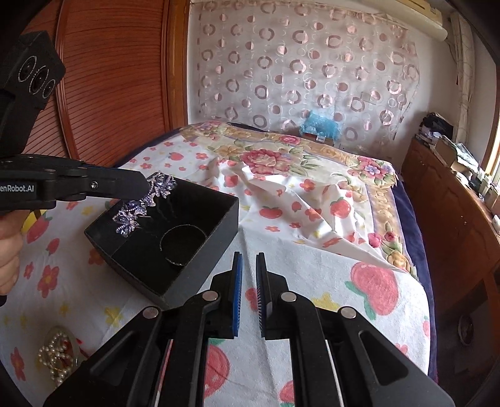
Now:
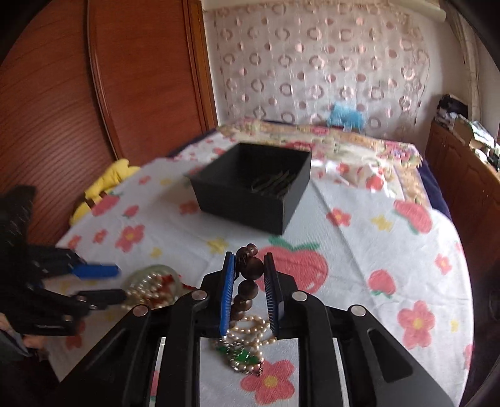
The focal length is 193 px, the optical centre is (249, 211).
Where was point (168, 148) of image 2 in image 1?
[127, 148]
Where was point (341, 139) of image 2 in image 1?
[311, 151]
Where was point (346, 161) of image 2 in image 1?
[313, 177]
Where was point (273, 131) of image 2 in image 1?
[239, 137]
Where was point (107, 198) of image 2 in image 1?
[40, 222]
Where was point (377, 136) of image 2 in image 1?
[352, 148]
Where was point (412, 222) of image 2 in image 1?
[371, 298]
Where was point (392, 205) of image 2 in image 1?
[349, 273]
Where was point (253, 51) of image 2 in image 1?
[233, 49]
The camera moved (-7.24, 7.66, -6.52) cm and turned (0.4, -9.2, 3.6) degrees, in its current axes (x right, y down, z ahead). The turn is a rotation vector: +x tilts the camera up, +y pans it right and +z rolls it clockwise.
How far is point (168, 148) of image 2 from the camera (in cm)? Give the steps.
Match in image 1: (127, 148)
Lens distortion: too large to triangulate
Depth ≈ 105.5 cm
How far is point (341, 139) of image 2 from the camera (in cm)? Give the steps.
Match in image 1: (311, 151)
Lens distortion: too large to triangulate
Depth ≈ 108.9 cm
